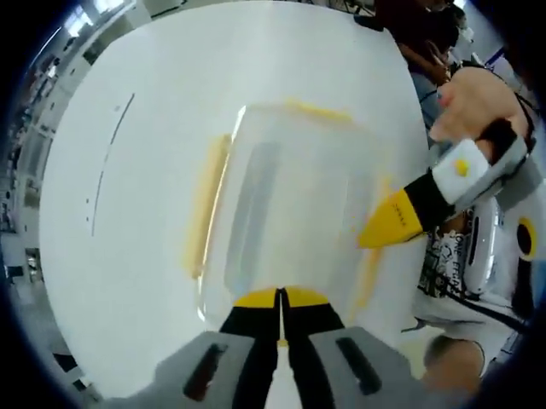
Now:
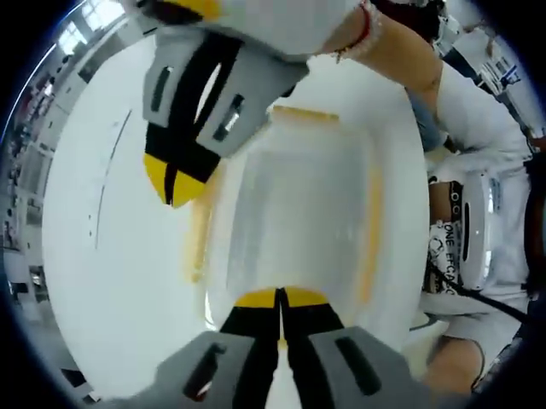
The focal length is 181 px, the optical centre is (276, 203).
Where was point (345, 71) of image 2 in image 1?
[358, 72]
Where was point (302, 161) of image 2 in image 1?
[308, 159]
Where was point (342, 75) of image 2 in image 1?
[355, 76]
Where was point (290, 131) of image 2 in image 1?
[298, 128]
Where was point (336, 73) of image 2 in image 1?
[349, 74]
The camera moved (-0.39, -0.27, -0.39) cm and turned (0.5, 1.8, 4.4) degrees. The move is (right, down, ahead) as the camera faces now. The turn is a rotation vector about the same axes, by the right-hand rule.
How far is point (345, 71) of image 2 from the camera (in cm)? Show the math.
Match in image 1: (358, 72)
Lens distortion: too large to triangulate
Depth: about 25.6 cm
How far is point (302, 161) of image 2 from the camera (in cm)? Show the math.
Match in image 1: (308, 159)
Lens distortion: small
Without the rotation = (308, 159) rotated by (-0.5, -1.8, -4.4) degrees = (299, 159)
Shift in x = 299 - 302 = -3 px, too small to triangulate
Depth: about 22.5 cm
